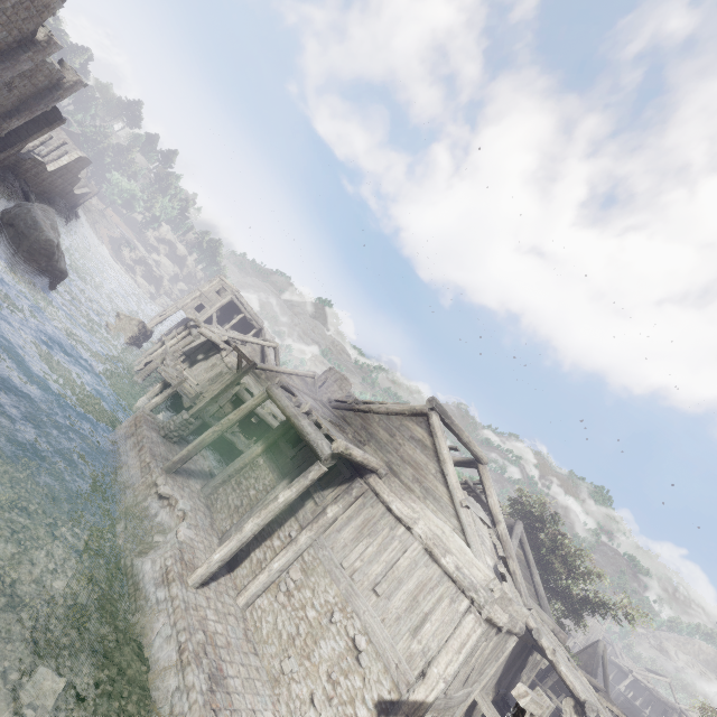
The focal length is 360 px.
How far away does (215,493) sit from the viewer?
46.4ft

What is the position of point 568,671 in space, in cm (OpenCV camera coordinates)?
(625, 932, 1067)

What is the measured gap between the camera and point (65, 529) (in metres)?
9.11

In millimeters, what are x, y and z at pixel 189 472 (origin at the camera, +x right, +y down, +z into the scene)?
(-6860, 4626, 14586)

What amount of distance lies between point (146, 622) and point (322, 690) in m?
4.50

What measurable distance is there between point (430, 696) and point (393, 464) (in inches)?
223

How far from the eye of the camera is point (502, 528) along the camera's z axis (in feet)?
43.7

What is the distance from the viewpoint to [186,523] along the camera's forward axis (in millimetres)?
11367

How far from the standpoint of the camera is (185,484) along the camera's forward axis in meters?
13.4

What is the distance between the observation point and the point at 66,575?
8.14 metres

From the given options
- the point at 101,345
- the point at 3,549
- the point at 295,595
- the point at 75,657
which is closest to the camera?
the point at 75,657

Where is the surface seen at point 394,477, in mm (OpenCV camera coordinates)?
(1177, 3856, 11586)

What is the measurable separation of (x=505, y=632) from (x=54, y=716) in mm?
11011

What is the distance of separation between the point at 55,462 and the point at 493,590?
42.7 feet

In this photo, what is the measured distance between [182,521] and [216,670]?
201 inches

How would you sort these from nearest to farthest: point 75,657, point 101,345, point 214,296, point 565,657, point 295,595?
point 75,657, point 295,595, point 565,657, point 101,345, point 214,296

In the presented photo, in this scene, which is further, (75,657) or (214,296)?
(214,296)

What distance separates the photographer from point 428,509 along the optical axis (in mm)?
10461

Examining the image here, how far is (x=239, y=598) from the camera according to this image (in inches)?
418

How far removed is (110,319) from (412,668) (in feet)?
111

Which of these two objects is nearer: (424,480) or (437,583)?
(437,583)

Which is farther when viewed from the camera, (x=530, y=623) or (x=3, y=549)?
(x=530, y=623)

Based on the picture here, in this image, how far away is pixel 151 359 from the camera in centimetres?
2555
